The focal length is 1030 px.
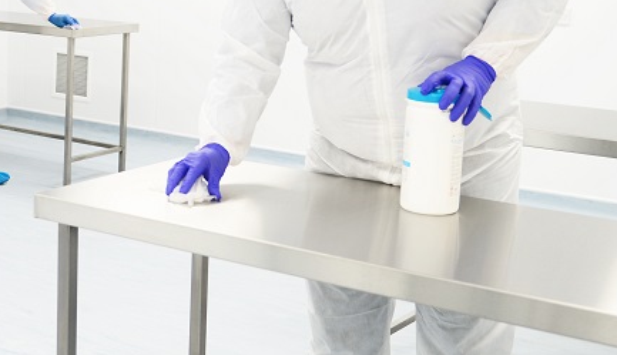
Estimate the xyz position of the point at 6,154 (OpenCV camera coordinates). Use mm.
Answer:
(-1643, -121, 5462)

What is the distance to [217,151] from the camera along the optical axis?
1831 millimetres

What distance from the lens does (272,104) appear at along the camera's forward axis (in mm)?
5664

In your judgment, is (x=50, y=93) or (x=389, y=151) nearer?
(x=389, y=151)

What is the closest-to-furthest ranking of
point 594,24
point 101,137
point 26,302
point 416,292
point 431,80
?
1. point 416,292
2. point 431,80
3. point 26,302
4. point 594,24
5. point 101,137

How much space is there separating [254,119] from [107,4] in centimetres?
437

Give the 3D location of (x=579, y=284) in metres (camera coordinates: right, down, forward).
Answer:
(0.35, 0.14, 1.42)

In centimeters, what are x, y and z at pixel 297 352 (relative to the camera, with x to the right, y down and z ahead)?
(-4, 52, 313)

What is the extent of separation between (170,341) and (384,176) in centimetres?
136

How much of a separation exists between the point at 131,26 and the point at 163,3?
37.0 inches

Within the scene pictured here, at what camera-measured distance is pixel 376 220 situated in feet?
5.60

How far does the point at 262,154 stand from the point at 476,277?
4.34 meters

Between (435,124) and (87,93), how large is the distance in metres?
4.85

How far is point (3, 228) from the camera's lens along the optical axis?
4.13 metres

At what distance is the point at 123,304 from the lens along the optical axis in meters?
3.39

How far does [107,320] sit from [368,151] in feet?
5.08

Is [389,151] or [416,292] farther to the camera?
[389,151]

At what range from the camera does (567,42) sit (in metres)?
4.93

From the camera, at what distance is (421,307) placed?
1.92m

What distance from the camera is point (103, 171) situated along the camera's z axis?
17.3ft

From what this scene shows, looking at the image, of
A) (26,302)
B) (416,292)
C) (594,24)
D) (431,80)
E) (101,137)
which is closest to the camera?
(416,292)

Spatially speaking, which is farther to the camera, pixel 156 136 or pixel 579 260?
pixel 156 136

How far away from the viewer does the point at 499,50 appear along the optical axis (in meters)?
1.84
